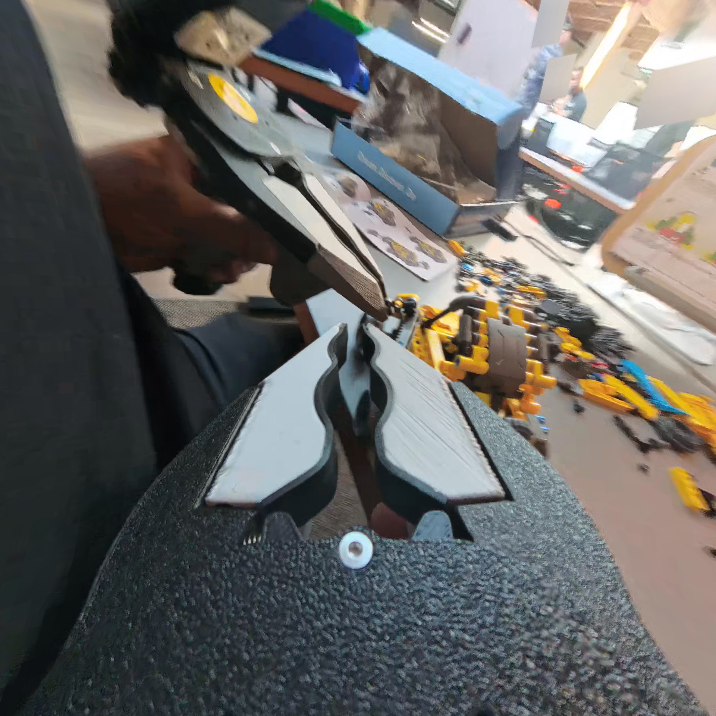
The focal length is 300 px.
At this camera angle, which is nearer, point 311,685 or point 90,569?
point 311,685

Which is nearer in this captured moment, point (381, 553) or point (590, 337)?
point (381, 553)

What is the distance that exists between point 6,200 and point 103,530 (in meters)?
0.090

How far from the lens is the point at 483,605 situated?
0.045 metres

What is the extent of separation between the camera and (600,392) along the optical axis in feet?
1.052

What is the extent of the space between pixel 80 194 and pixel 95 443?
96 millimetres

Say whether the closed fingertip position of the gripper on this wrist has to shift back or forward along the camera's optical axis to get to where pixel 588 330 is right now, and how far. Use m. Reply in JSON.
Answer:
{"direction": "forward", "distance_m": 0.236}

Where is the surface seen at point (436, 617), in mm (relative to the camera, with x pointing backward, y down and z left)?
(-44, 38, -11)

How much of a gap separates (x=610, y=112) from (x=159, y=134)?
21.194 ft

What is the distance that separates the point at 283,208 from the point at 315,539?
0.637 metres

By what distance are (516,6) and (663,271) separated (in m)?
3.329

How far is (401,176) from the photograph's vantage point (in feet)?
1.698

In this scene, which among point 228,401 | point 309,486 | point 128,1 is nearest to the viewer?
point 309,486

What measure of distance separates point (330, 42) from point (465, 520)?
1.030 m

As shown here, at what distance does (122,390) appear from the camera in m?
0.095

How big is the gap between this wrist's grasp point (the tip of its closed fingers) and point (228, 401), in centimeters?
19.0

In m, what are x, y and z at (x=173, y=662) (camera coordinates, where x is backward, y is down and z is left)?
(-0.040, 0.040, 0.024)

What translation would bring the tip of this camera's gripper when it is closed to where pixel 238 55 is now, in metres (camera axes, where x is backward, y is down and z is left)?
(-0.003, -0.143, 0.061)

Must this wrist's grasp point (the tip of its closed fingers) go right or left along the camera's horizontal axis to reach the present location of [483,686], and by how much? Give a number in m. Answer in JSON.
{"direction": "right", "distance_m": 0.016}

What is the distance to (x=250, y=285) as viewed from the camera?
1343mm

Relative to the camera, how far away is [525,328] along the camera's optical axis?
17.7cm

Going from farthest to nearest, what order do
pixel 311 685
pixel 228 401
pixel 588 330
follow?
pixel 588 330 > pixel 228 401 > pixel 311 685

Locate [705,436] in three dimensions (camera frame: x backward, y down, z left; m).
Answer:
(-0.324, 0.085, -0.375)

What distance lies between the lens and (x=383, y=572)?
0.161ft

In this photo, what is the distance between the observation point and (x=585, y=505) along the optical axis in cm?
22.1

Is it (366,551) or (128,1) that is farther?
(128,1)

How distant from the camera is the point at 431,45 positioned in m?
4.899
